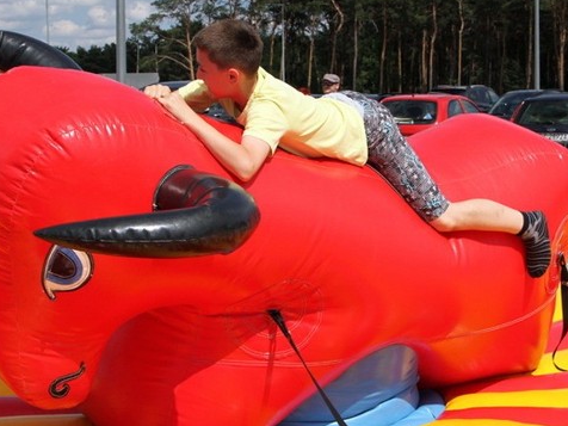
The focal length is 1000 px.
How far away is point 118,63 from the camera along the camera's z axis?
11.7m

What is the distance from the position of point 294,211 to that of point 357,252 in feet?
1.00

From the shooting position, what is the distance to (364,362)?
362 cm

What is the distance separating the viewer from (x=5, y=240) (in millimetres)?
2737

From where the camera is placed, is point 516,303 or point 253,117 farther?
point 516,303

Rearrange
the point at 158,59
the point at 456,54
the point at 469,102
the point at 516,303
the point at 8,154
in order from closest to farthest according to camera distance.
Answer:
the point at 8,154
the point at 516,303
the point at 469,102
the point at 158,59
the point at 456,54

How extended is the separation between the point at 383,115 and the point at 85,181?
133cm

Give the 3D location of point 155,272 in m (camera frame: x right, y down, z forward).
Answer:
(-0.37, 0.17, 2.85)

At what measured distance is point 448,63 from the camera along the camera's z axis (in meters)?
64.3

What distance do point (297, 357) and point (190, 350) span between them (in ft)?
1.20

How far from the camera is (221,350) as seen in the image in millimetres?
3167

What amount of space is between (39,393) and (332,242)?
1.01 m

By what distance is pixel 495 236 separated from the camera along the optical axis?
12.6 feet

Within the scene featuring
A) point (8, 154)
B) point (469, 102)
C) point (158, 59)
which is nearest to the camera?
point (8, 154)

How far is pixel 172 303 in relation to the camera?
2.99 metres

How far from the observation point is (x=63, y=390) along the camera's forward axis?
9.68 ft

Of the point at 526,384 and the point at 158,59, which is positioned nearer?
the point at 526,384

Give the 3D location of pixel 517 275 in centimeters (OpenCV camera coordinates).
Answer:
(92, 24, 390)

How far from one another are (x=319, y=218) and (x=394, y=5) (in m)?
53.8

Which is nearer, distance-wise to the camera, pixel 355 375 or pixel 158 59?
pixel 355 375

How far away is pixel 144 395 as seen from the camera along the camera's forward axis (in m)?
3.22

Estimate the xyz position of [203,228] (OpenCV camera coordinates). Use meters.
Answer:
(-0.20, 0.04, 2.45)

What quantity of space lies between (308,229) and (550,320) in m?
1.62
